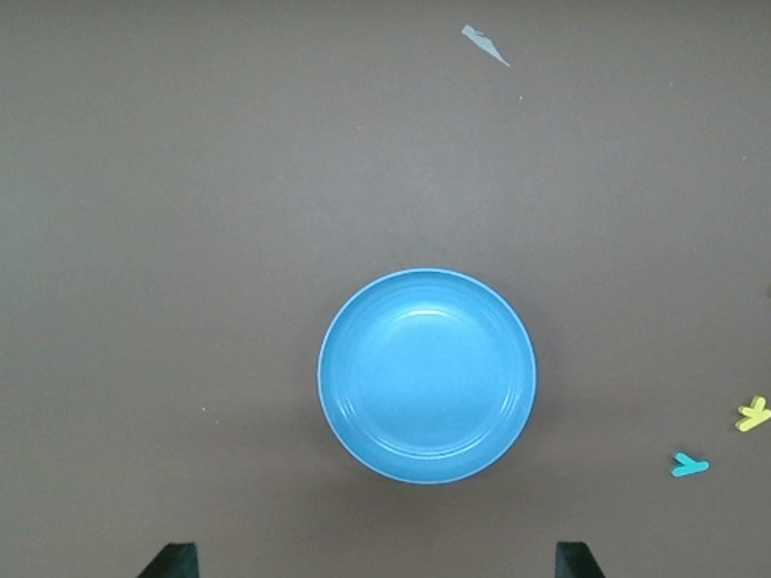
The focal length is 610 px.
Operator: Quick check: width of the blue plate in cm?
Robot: 19.7 cm
